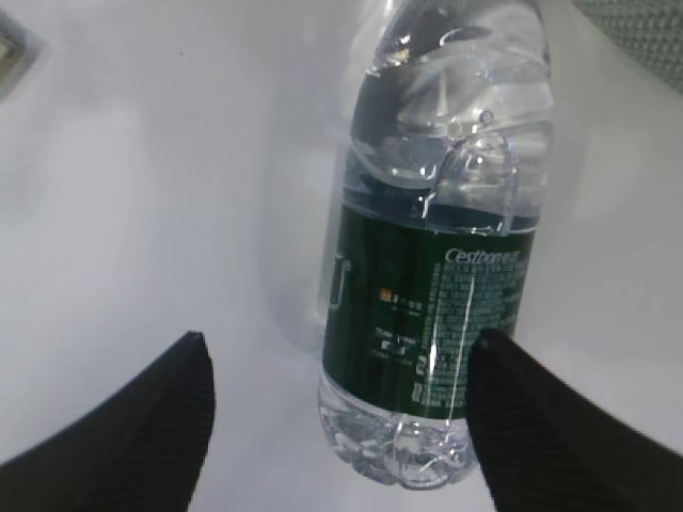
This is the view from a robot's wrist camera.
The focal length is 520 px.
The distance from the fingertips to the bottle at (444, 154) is 56 mm.
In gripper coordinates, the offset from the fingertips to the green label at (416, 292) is 21 mm right, 3 mm up and 18 mm forward.
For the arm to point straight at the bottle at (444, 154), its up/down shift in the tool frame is 37 mm up.
